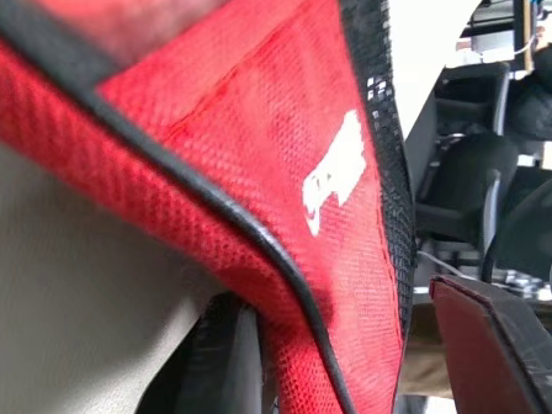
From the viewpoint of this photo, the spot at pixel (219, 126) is 7.4 centimeters away.
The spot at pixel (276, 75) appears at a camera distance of 9.3 centimeters.
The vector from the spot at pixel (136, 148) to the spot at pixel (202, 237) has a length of 1.5 centimeters.
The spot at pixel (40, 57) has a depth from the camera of 6.7 centimeters.
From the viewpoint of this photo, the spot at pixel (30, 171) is 8.2 centimeters away.
